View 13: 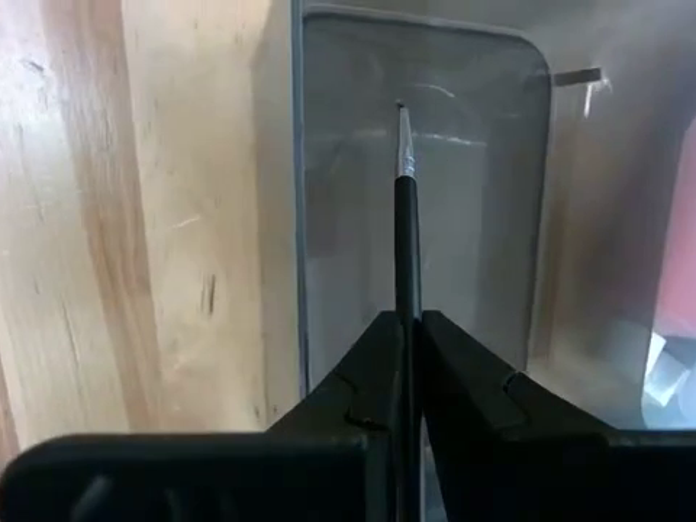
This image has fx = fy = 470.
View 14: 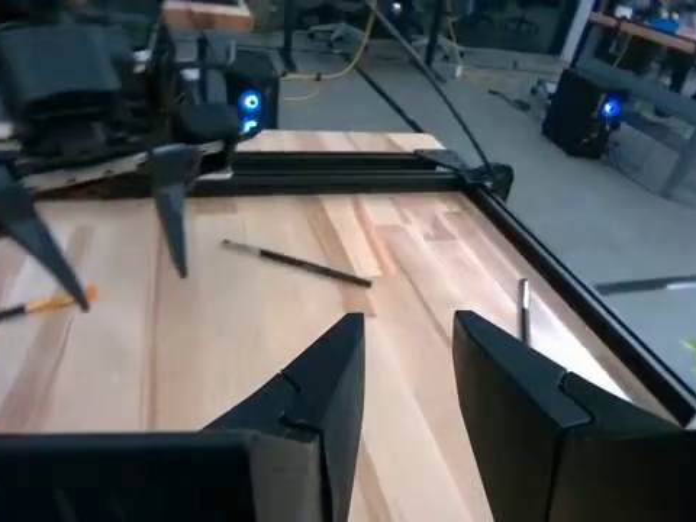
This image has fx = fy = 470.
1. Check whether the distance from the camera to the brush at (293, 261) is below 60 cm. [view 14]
Yep
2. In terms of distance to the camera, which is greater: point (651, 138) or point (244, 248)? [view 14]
Point (651, 138)
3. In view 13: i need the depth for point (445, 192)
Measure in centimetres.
19 cm
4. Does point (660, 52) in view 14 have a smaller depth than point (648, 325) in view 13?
Nope
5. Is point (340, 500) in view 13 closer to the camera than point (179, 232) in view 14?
Yep
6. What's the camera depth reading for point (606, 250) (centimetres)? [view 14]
219 cm
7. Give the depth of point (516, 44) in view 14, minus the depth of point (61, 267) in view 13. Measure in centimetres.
475 cm
